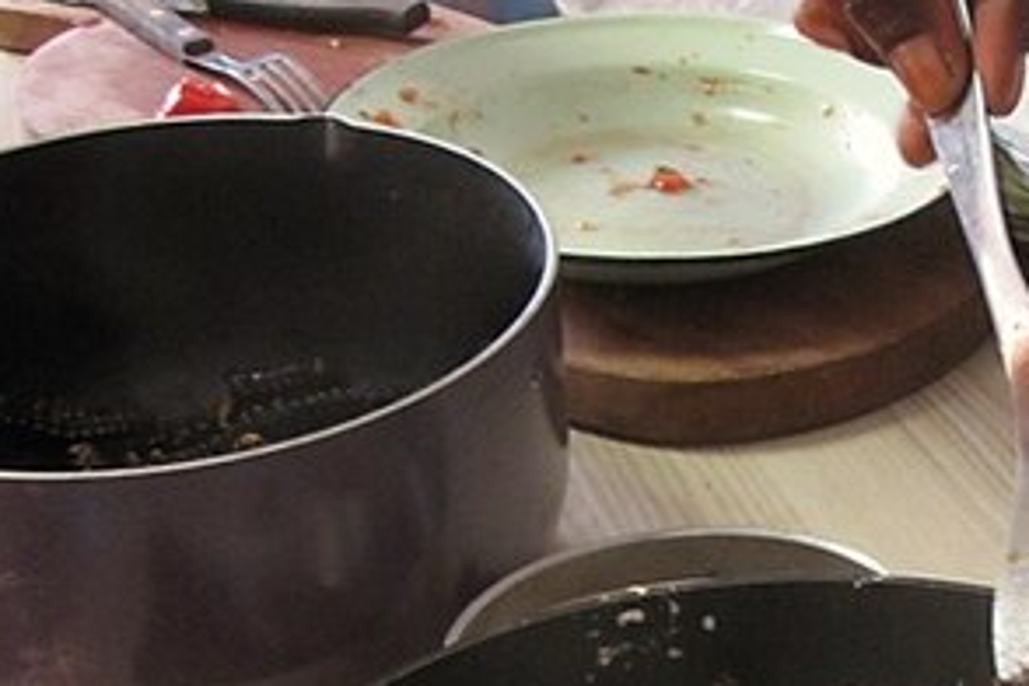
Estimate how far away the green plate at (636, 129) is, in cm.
113.7
